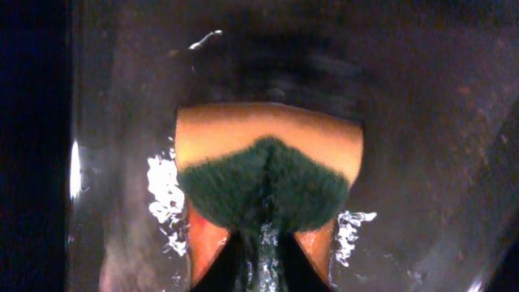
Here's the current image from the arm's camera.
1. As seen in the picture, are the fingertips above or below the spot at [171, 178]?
below
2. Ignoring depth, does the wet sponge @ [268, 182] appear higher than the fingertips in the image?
yes
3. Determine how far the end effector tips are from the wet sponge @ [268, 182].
approx. 3.1 cm
